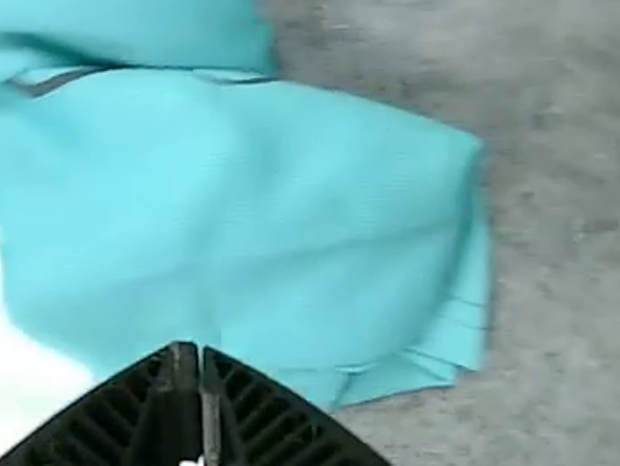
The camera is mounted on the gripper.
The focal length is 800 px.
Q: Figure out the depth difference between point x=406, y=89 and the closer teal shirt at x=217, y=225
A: 2.3 inches
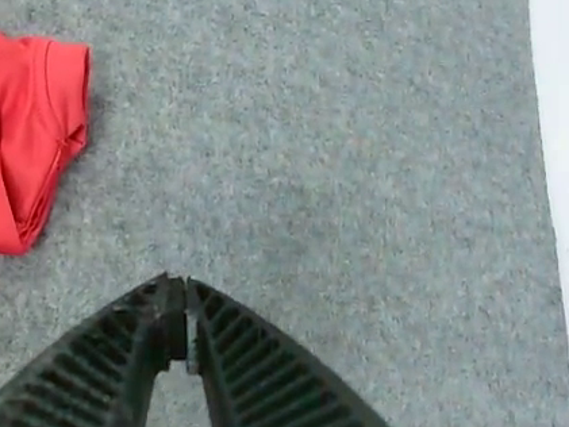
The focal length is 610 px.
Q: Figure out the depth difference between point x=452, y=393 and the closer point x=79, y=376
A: 14.0 inches
